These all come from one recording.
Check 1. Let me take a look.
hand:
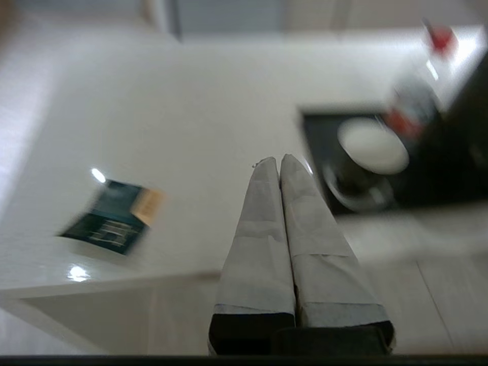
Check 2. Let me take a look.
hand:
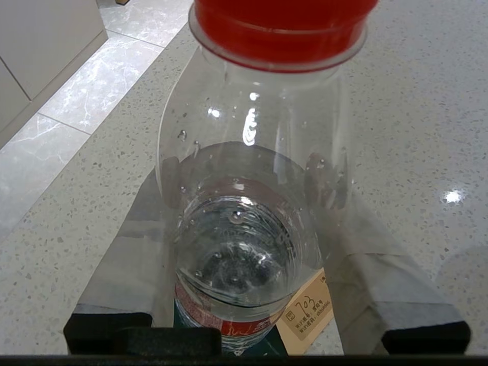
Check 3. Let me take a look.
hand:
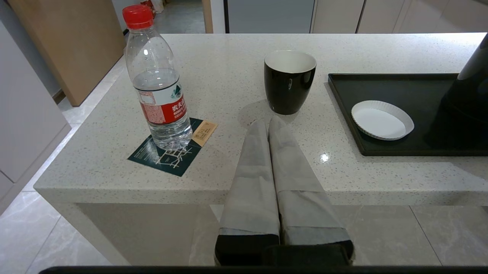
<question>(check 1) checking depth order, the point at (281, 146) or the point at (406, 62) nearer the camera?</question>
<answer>The point at (281, 146).</answer>
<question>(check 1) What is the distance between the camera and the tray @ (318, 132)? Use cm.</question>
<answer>63.6 cm.</answer>
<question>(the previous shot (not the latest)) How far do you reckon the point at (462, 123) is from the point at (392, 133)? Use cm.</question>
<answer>6.5 cm.</answer>
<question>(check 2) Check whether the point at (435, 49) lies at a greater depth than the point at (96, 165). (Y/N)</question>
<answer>Y.</answer>
